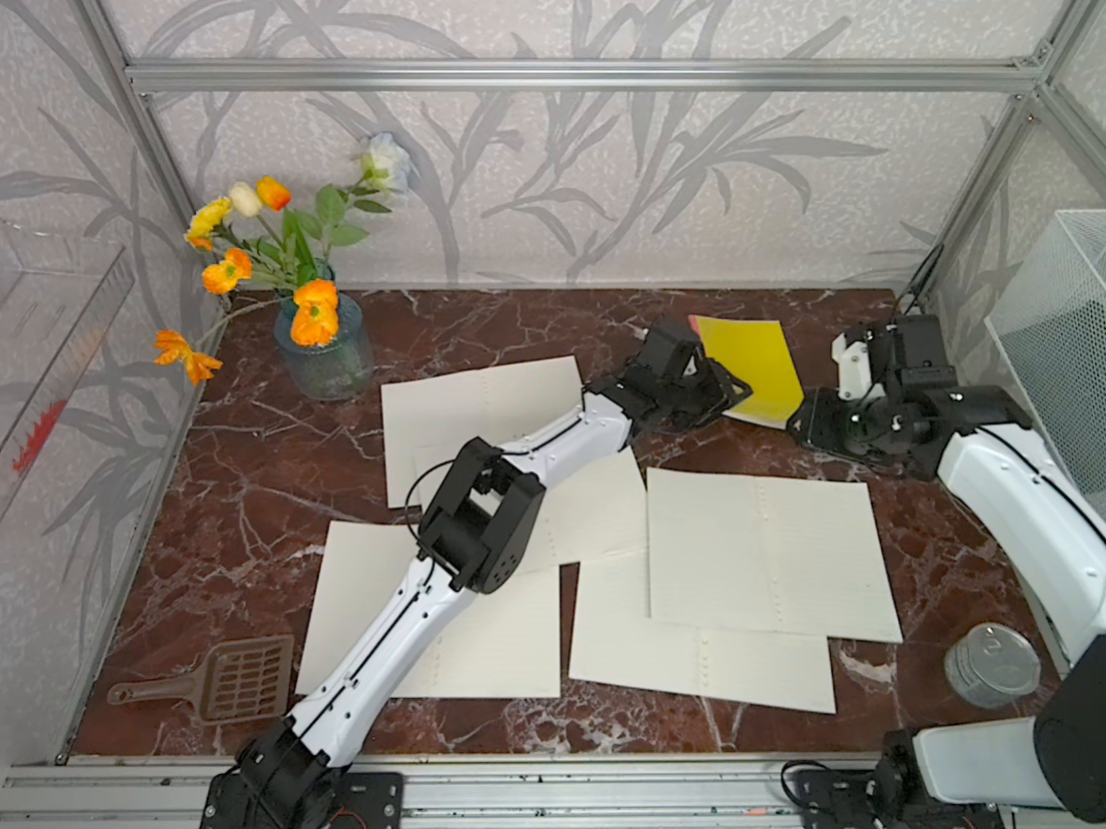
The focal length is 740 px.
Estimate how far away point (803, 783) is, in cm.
76.2
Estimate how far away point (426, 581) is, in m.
0.697
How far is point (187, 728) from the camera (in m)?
0.809
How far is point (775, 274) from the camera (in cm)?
127.1
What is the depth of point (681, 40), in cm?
95.5
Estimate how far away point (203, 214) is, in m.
0.914
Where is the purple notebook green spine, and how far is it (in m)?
(779, 554), 0.929 m
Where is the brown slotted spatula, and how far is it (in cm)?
(274, 657), 84.7 cm
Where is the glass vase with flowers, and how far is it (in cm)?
(266, 244), 95.9 cm
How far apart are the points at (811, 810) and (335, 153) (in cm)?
100.8
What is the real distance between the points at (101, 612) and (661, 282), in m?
0.953
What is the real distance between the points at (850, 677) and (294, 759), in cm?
60.2
